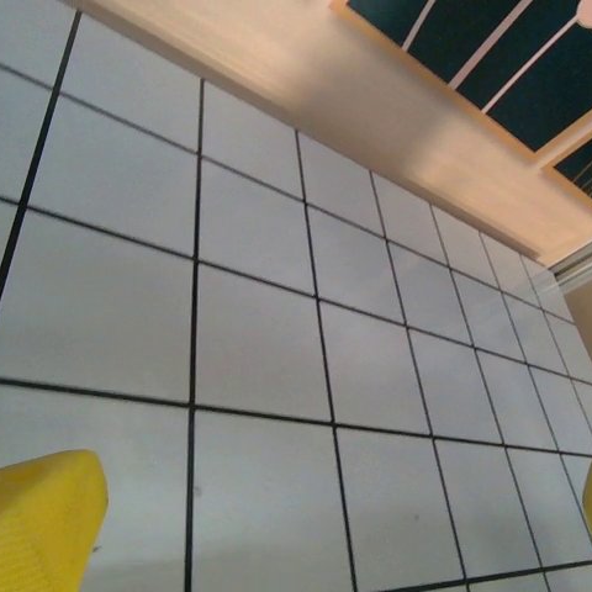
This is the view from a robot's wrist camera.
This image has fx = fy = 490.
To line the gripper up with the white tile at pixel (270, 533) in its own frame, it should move 1.5in left and 6.1in down.
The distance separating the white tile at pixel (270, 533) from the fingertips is 7.5in.
